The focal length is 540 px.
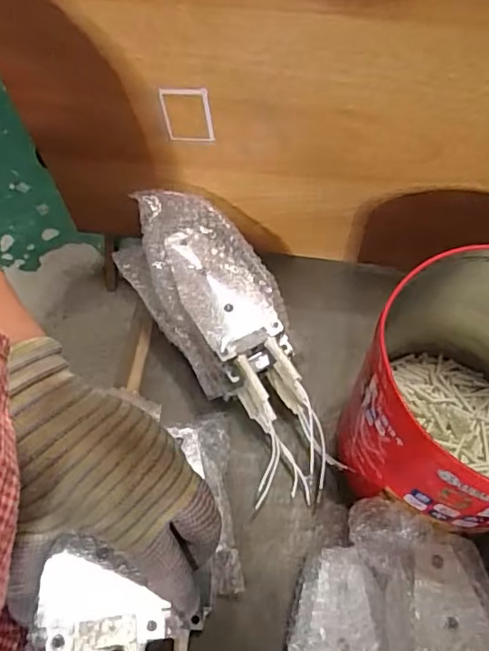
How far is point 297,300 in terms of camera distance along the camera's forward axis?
0.514 m

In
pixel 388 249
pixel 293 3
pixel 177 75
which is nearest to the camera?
pixel 293 3

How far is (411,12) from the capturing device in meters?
0.322

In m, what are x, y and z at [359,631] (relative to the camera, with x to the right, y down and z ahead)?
(0.072, 0.191, 0.326)

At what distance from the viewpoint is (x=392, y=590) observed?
332 millimetres

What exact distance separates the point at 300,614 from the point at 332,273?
30.6cm

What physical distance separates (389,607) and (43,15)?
42.6 centimetres

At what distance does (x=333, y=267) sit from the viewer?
1.734 ft

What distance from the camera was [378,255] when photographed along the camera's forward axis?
0.515 meters

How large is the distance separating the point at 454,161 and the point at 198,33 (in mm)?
200

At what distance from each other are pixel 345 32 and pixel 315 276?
8.94 inches

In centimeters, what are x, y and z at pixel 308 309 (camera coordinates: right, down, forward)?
(6.0, -1.4, 50.9)

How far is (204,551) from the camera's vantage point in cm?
28.1

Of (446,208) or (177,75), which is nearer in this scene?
(177,75)

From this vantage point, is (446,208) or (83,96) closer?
(83,96)

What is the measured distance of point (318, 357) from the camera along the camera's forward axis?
478 mm

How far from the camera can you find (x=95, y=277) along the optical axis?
145.2cm

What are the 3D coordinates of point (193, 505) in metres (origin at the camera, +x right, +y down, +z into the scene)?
(-0.026, 0.094, 0.275)

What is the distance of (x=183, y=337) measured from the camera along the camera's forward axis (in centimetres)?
43.9

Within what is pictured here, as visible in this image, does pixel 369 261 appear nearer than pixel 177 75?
No

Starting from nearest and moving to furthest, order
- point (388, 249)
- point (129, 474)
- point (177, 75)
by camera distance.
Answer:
point (129, 474) < point (177, 75) < point (388, 249)

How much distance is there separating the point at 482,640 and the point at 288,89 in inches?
14.92

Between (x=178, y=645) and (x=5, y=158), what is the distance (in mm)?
1733
